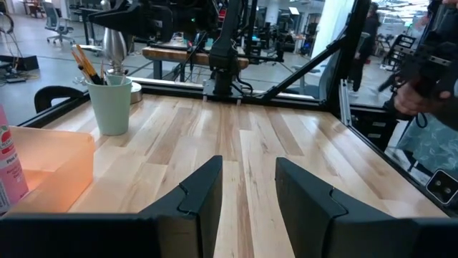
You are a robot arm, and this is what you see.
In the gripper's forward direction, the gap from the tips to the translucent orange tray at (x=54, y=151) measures 21.5 centimeters.
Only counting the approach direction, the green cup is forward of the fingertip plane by 33.4 centimeters.
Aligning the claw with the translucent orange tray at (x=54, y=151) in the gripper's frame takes 27.4 centimeters to the left and 8.9 centimeters down.
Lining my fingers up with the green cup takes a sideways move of 23.8 centimeters to the left.
